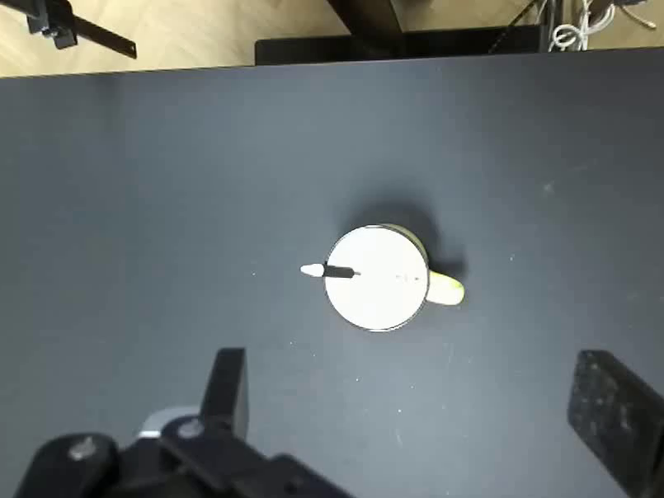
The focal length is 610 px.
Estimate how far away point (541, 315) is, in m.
0.600
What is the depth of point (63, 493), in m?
0.096
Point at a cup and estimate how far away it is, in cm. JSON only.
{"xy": [379, 298], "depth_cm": 54.7}
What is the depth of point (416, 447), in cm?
65.9
